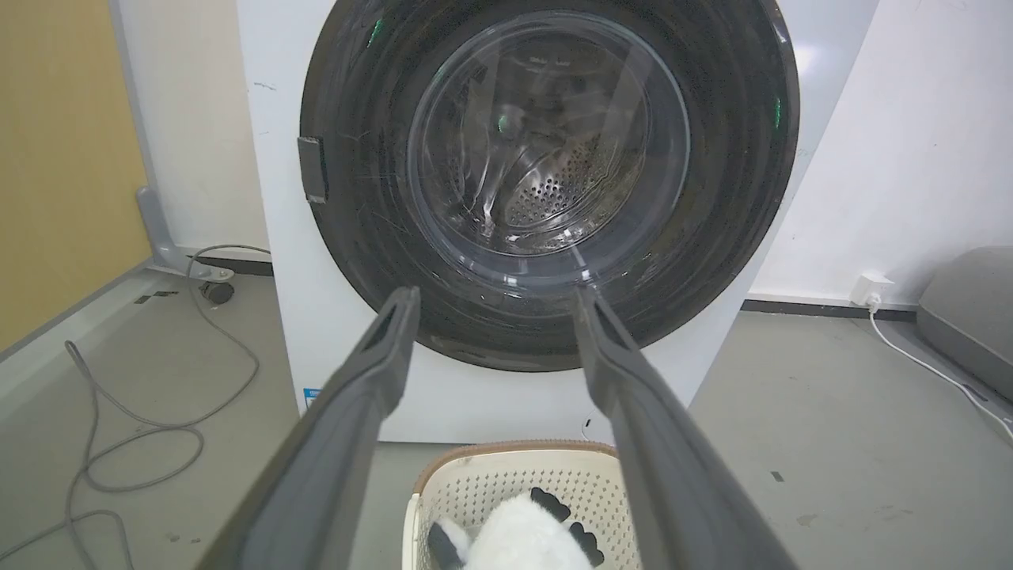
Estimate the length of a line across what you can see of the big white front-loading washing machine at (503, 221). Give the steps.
Physical span ≈ 56.2 cm
Edge pixels: (267, 221), (779, 221)
Apparent span = 779 - 267 = 512 px
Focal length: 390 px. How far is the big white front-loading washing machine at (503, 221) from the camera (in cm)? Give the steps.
Distance from the camera = focal length * physical span / apparent span = 390 * 56.2 / 512 = 42.8 cm
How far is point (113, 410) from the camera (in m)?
0.639
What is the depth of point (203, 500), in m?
0.539
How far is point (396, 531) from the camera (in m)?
0.536
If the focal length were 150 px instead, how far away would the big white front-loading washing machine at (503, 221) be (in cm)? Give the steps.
Distance from the camera = focal length * physical span / apparent span = 150 * 56.2 / 512 = 16.5 cm
